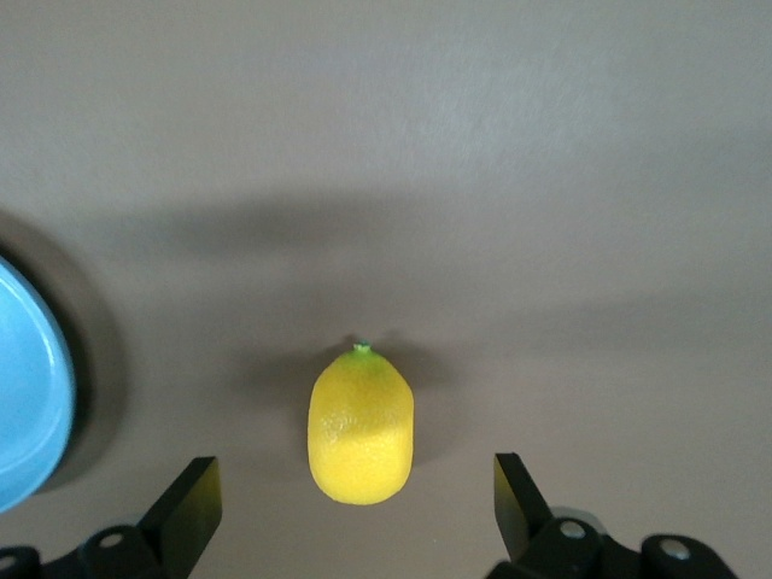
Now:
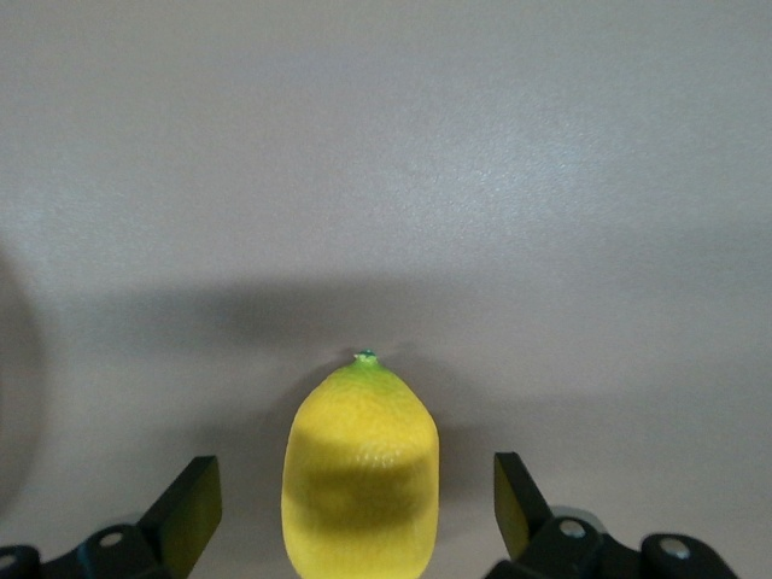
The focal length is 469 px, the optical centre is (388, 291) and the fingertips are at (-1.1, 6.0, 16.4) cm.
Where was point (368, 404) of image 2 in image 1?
[364, 382]
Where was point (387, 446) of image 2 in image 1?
[377, 412]
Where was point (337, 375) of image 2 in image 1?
[341, 360]
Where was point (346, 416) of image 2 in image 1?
[349, 391]
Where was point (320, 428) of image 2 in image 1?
[332, 399]
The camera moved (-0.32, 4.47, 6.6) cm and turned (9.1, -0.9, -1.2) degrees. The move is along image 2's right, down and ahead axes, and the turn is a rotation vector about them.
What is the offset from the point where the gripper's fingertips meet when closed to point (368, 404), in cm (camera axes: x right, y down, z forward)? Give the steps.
In image 1: (364, 382)
Lens distortion: small
Without the rotation = (364, 382) rotated by (-9.1, 0.9, 1.2) degrees = (368, 462)
Disparity in y = 462 - 404 = 58 px
Pixels from centre = 462 - 291 = 171 px
Depth = (focal length × move down - pixels from centre × move ahead) / disparity = (469 × 4.47 - 171 × 6.6) / 58 = (2096.43 - 1128.6) / 58 = 967.83 / 58 = 16.7 cm
Right of the camera = (x - centre x) × depth / focal length = (368 - 388) × 16.7 / 469 = -0.7 cm
Down from the camera = (y - centre y) × depth / focal length = (404 - 291) × 16.7 / 469 = 4.0 cm
From the fingertips = (right, down, depth) - fingertips = (-0.7, 4.0, 16.7) - (-1.1, 6.0, 16.4) = (0.4, -2.0, 0.3) cm
Between the fingers? no
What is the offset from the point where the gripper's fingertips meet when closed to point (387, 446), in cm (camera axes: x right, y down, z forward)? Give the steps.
In image 1: (377, 412)
Lens distortion: small
Without the rotation = (377, 412) rotated by (-9.1, 0.9, 1.2) degrees = (380, 495)
Disparity in y = 495 - 446 = 49 px
Pixels from centre = 495 - 291 = 204 px
Depth = (focal length × move down - pixels from centre × move ahead) / disparity = (469 × 4.47 - 204 × 6.6) / 49 = (2096.43 - 1346.4) / 49 = 750.03 / 49 = 15.3 cm
Right of the camera = (x - centre x) × depth / focal length = (387 - 388) × 15.3 / 469 = 0.0 cm
Down from the camera = (y - centre y) × depth / focal length = (446 - 291) × 15.3 / 469 = 5.1 cm
From the fingertips = (right, down, depth) - fingertips = (0.0, 5.1, 15.3) - (-1.1, 6.0, 16.4) = (1.1, -0.9, -1.1) cm
Between the fingers? yes
